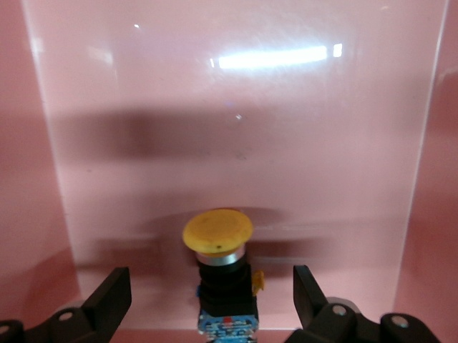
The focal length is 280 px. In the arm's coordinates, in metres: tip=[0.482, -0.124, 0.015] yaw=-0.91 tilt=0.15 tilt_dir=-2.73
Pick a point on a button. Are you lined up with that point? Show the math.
Button: at (218, 276)
Where the gripper would land: (212, 273)
Gap right in the image: about 0.004 m
Gap up in the image: about 0.003 m
Image right, in the arm's axes = (cos(yaw), sin(yaw)) = (cos(-0.91), sin(-0.91)) = (0.614, -0.790)
Image up, in the arm's axes = (-sin(yaw), cos(yaw)) = (0.790, 0.614)
Move = gap right * image right + gap up * image up = 0.004 * (0.614, -0.790) + 0.003 * (0.790, 0.614) = (0.005, -0.001) m
New position = tip + move = (0.482, -0.124) + (0.005, -0.001) = (0.487, -0.125) m
Length of the move = sqrt(0.005^2 + (-0.001)^2) = 0.005 m
Lined up (within 0.02 m)? 0.005 < 0.02, so yes
